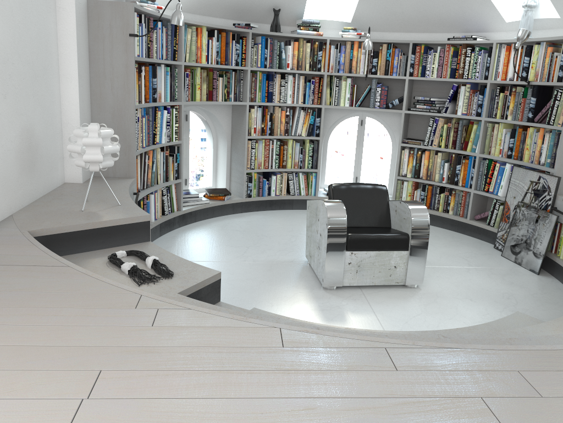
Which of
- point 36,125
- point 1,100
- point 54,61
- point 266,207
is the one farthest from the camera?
point 266,207

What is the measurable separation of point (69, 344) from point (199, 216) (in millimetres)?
3775

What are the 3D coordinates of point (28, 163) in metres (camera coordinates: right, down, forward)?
(-1.59, -0.21, 3.06)

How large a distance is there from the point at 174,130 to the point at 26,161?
186 centimetres

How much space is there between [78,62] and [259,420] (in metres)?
3.11

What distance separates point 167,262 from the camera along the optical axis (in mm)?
2726

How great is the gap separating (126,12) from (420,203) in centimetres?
271

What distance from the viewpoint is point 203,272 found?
2618mm

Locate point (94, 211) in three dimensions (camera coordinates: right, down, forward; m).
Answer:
(-1.15, 0.09, 3.00)

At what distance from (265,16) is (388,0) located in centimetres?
138

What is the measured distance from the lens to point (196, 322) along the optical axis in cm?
173

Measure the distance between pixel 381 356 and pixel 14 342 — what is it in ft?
3.85

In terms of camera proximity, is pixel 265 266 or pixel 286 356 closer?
pixel 286 356

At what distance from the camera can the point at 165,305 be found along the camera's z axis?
184 centimetres

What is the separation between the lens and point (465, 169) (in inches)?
209

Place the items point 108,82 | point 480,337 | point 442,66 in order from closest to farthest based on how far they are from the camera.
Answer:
point 480,337, point 108,82, point 442,66

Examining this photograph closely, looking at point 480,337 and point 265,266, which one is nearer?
point 480,337

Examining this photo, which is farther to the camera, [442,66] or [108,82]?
[442,66]

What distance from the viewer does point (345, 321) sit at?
10.7ft

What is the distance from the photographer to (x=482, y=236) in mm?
5204

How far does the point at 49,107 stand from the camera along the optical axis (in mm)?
3369

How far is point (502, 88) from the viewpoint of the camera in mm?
5015

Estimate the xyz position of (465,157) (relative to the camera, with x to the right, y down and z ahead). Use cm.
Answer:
(204, -44, 540)
